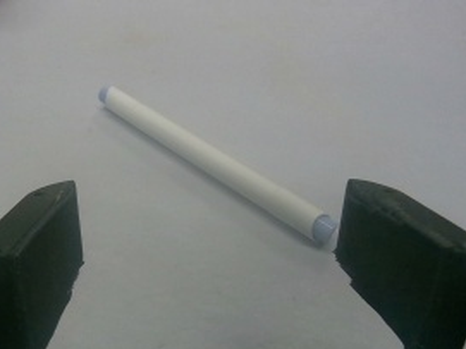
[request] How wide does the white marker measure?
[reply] 1.3 centimetres
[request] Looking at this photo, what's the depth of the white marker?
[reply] 18.0 centimetres
